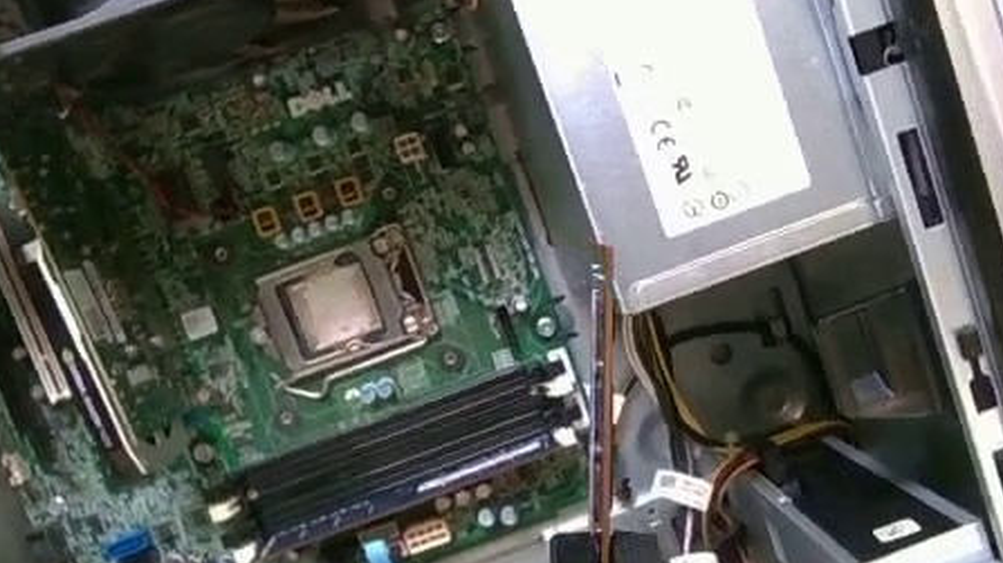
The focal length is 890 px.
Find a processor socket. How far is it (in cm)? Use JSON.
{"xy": [348, 306], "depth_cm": 37.6}
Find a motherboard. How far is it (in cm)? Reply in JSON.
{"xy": [245, 303], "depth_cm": 37.8}
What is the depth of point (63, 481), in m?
0.380
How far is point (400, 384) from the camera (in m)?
0.385
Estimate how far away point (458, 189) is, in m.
0.378
